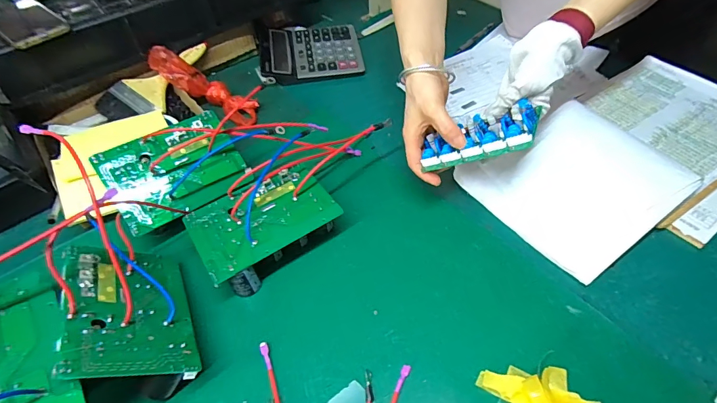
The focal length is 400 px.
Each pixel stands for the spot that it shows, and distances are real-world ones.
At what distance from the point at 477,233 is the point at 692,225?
0.823 feet

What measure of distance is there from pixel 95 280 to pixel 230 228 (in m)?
0.137

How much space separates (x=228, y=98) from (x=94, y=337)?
1.480ft

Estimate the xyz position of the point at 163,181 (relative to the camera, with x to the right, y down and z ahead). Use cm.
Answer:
(-24.5, -2.5, 50.4)

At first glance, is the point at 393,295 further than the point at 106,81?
No

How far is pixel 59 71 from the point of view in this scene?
0.615 meters

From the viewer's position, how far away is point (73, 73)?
0.628m

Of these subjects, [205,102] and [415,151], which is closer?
[415,151]

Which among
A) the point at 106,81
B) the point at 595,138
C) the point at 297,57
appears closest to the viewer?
the point at 595,138

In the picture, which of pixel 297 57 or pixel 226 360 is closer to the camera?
pixel 226 360

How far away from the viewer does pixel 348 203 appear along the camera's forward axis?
53.8 centimetres

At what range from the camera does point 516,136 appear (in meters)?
0.404

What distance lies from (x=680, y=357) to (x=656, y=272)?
0.100m

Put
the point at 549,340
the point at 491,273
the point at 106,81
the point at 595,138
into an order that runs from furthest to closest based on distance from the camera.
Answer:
the point at 106,81, the point at 595,138, the point at 491,273, the point at 549,340

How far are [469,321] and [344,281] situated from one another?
144 millimetres

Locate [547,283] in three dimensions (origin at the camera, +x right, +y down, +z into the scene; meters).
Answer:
(0.209, 0.090, 0.444)

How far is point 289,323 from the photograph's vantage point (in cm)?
43.6

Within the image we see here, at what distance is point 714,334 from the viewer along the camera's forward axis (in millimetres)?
404

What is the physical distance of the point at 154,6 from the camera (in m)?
0.645

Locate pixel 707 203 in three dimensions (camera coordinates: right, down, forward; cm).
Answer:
(43.0, 0.3, 49.5)

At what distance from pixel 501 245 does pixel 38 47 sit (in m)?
0.700

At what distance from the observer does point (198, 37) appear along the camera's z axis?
714 mm

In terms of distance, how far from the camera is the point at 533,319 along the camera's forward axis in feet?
1.383
